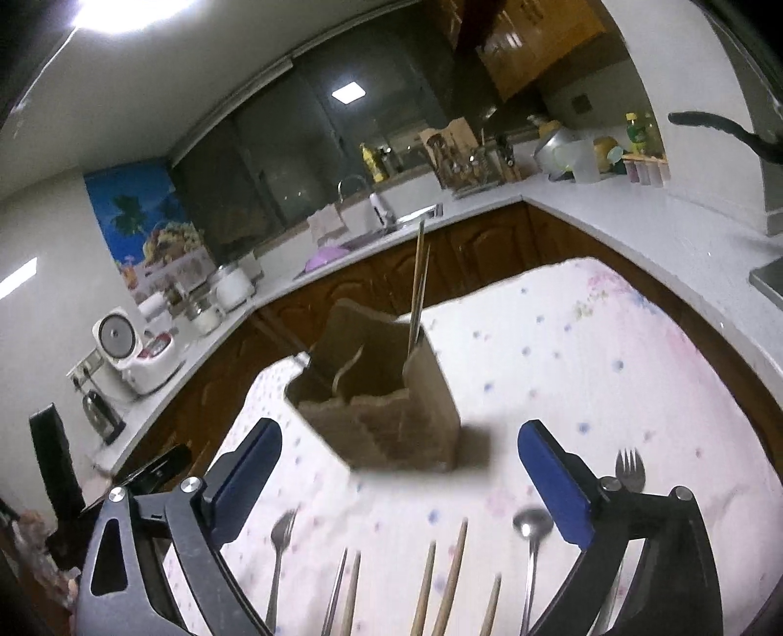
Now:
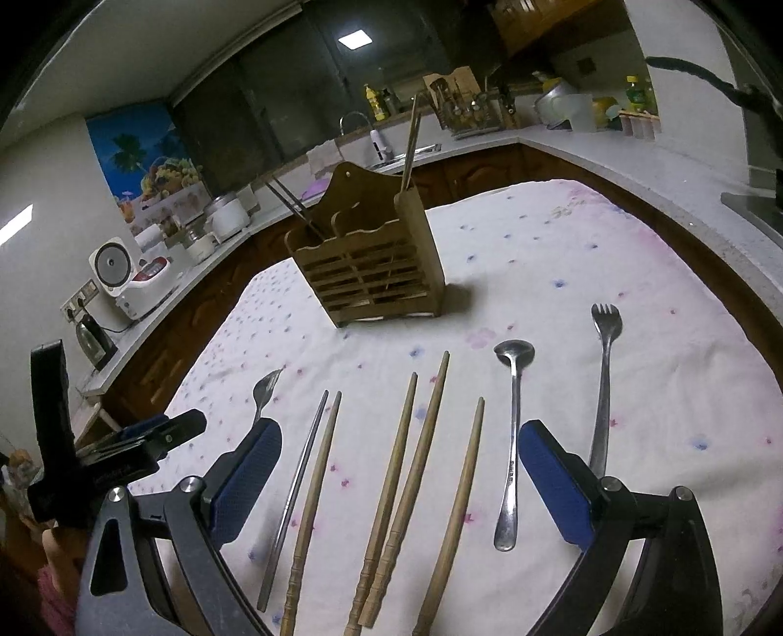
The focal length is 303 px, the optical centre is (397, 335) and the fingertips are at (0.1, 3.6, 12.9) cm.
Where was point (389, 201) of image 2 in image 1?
[396, 356]
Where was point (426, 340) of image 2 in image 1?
[443, 501]
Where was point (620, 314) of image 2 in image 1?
[644, 466]
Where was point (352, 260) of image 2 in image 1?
[360, 423]
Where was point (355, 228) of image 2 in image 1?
[360, 387]
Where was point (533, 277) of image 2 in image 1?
[554, 415]
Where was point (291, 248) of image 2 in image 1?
[293, 396]
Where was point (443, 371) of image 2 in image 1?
[461, 541]
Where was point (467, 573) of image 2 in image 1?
out of view
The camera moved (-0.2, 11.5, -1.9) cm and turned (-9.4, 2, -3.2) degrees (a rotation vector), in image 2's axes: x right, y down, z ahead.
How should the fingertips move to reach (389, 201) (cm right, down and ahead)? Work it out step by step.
Match in image 1: (396, 356)
Lens distortion: too large to triangulate
Depth by eye ≈ 31.5 cm
Right of the camera ≈ -0.9 cm
Down from the camera ≈ -15.1 cm
Offset = (right, down, depth) - fingertips = (-0.9, -15.1, 31.5) - (0.1, 3.6, 12.9) = (-1.0, -18.7, 18.6) cm
Would the fingertips close on that exact spot? no
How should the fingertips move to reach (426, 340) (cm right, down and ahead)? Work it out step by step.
Match in image 1: (443, 501)
Lens distortion: too large to triangulate
Depth by eye ≈ 30.5 cm
Right of the camera = (x - centre x) · depth / focal length = (426 - 397) · 30.5 / 303 = 2.9 cm
Down from the camera = (y - centre y) · depth / focal length = (340 - 335) · 30.5 / 303 = 0.5 cm
Offset = (right, down, depth) - fingertips = (2.9, 0.5, 30.5) - (0.1, 3.6, 12.9) = (2.8, -3.1, 17.6) cm
Would the fingertips close on that exact spot? no
